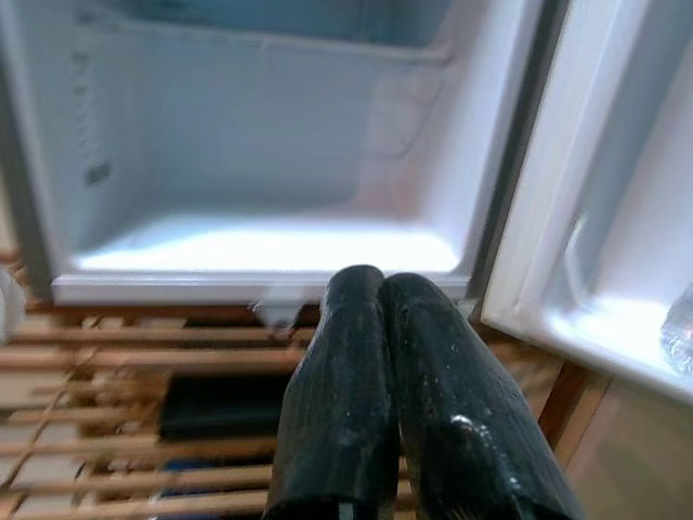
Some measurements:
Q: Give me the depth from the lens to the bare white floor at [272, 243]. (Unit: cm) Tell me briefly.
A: Estimated at 44.3 cm.
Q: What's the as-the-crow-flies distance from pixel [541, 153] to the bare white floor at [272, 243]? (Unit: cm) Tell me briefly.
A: Roughly 26.0 cm in a straight line.
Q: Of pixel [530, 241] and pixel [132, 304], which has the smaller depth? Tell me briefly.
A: It looks like pixel [530, 241] is nearer.
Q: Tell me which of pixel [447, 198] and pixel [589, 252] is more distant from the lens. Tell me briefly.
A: pixel [447, 198]
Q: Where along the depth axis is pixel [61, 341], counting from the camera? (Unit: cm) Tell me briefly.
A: I'd say 34.4 cm.
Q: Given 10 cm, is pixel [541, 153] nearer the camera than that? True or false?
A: false
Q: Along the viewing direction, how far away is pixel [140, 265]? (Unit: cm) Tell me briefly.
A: I'd say 37.7 cm.
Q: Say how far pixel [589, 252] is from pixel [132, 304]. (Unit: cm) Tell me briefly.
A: They're about 36.0 cm apart.
